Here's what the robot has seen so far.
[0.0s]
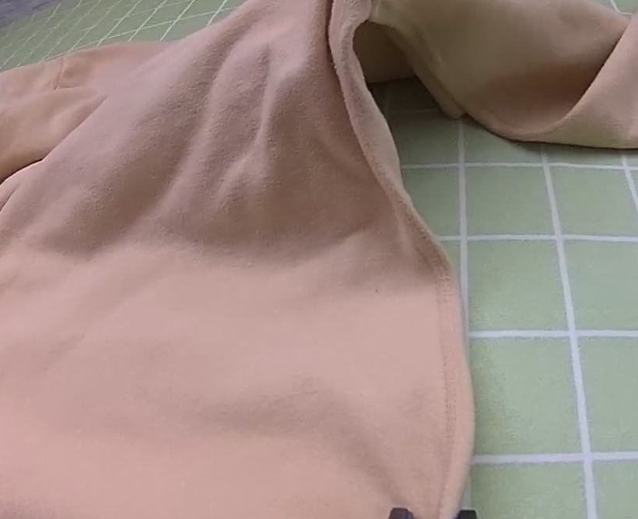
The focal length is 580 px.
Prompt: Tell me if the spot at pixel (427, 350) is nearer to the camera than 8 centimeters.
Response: no

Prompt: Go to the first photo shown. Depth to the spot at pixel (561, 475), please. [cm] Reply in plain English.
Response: About 15.3 centimeters from the camera.

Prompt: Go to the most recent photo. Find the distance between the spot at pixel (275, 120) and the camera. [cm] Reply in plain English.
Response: About 21.4 centimeters from the camera.

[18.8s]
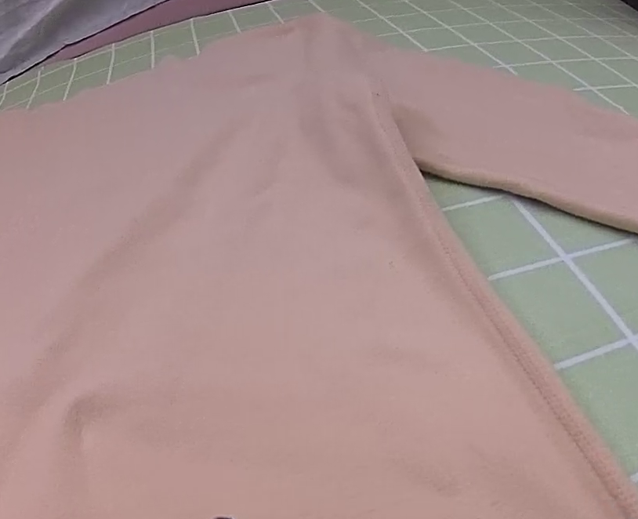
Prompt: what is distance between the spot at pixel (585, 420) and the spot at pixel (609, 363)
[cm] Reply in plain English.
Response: Close to 2.8 centimeters.

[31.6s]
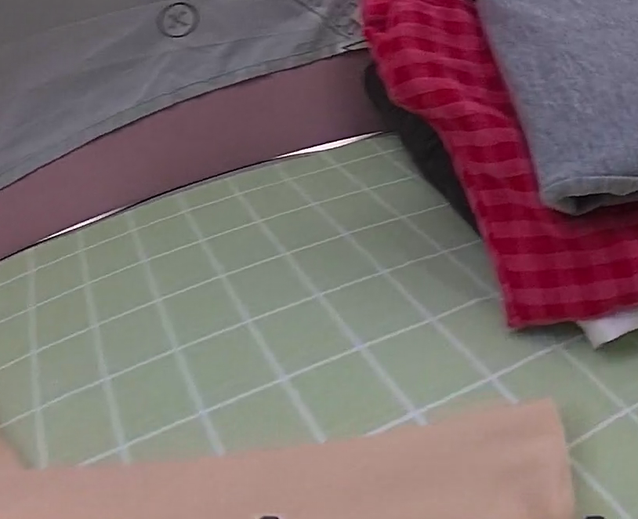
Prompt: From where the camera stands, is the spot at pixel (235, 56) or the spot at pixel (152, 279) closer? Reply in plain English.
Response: The spot at pixel (152, 279) is nearer the lens.

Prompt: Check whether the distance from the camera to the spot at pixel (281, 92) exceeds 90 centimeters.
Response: no

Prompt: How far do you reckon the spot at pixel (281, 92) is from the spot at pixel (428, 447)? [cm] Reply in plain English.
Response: My estimate is 31.3 centimeters.

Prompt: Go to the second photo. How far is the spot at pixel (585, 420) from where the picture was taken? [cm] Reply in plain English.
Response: Roughly 15.7 centimeters.

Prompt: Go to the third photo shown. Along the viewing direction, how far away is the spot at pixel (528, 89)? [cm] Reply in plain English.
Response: It's about 21.9 centimeters away.

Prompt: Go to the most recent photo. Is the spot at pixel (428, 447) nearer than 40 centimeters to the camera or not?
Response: yes

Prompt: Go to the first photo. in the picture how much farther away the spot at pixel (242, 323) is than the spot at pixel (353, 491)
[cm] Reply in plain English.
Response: Around 4.5 centimeters, I think.

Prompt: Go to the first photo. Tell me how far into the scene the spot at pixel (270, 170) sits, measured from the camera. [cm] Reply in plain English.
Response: Maybe 20.9 centimeters.

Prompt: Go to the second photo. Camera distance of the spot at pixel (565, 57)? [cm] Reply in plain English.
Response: It's roughly 37.5 centimeters from the lens.

